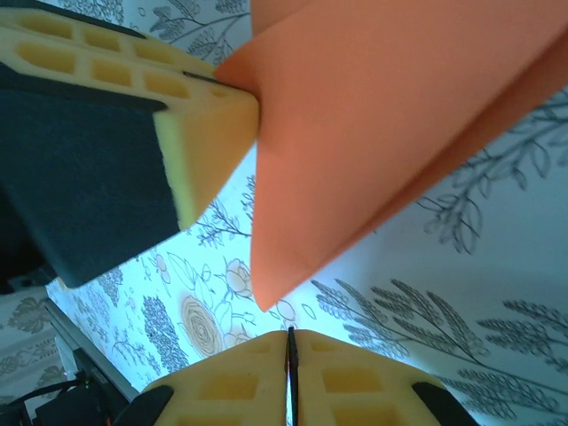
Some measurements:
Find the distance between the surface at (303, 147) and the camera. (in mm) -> 96 millimetres or so.
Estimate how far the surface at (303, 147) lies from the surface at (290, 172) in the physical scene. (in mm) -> I get 9 millimetres.
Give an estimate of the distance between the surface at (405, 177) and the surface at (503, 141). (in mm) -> My estimate is 20 millimetres.
